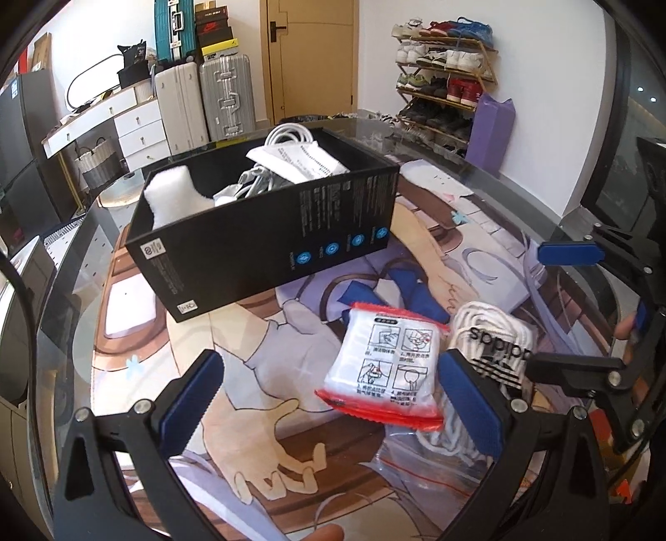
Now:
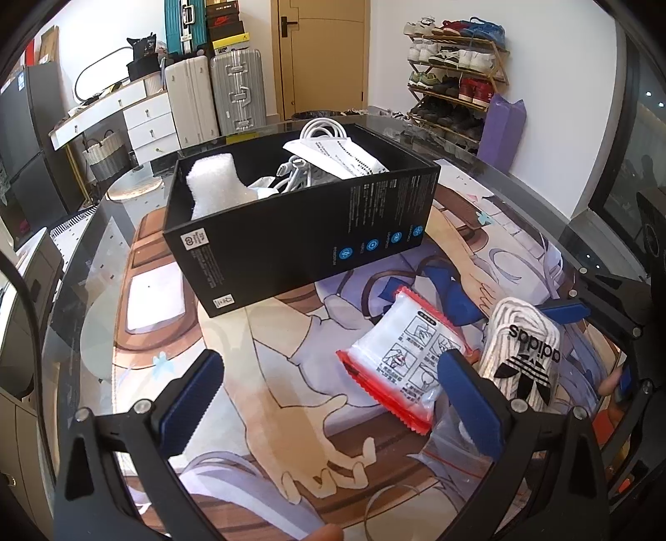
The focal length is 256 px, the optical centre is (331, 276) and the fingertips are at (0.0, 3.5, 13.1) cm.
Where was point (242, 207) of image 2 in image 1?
[195, 217]
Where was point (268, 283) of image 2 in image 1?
[229, 289]
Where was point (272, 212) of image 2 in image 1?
[224, 221]
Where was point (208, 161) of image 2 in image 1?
[165, 174]
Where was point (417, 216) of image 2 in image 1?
[378, 218]
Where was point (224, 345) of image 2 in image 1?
[187, 349]
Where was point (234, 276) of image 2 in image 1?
[196, 283]
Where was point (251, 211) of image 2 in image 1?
[203, 220]
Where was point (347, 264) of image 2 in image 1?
[307, 269]
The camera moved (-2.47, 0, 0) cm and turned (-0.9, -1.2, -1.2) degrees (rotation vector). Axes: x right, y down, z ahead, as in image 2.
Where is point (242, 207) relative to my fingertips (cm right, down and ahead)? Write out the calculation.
Match in image 1: (195, 217)
Lens distortion: too large to triangulate
Depth ≈ 11.6 cm
Right of the camera ≈ -4.3 cm
Down from the camera ≈ -3.3 cm
Offset = (right, down, depth) - fingertips = (-4.3, -3.3, 11.6) - (0.0, 3.5, 13.1) = (-4.3, -6.8, -1.5) cm
Between the fingers? no
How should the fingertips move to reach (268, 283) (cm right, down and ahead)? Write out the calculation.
Match in image 1: (229, 289)
Lens distortion: too large to triangulate
Depth ≈ 16.1 cm
Right of the camera = (x - centre x) × depth / focal length = (268 - 331) × 16.1 / 256 = -4.0 cm
Down from the camera = (y - centre y) × depth / focal length = (283 - 276) × 16.1 / 256 = 0.4 cm
Offset = (right, down, depth) - fingertips = (-4.0, 0.4, 16.1) - (0.0, 3.5, 13.1) = (-4.0, -3.1, 3.0) cm
Between the fingers? no
